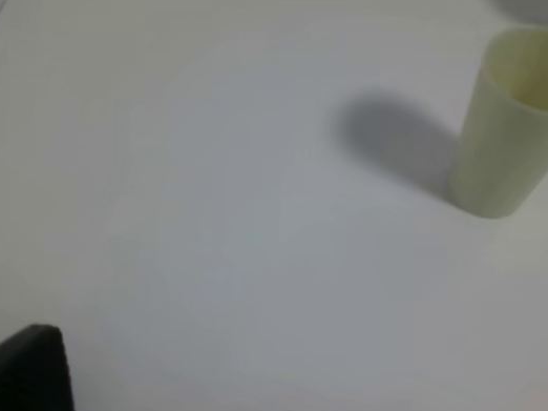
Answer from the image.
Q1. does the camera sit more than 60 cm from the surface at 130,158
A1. Nope

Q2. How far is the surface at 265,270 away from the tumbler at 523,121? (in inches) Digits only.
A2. 6.1

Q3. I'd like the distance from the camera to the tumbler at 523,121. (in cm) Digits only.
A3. 30.7

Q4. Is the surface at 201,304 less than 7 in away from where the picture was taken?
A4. Nope

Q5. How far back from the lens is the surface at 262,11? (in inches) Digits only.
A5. 20.2

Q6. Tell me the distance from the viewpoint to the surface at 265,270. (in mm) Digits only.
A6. 354

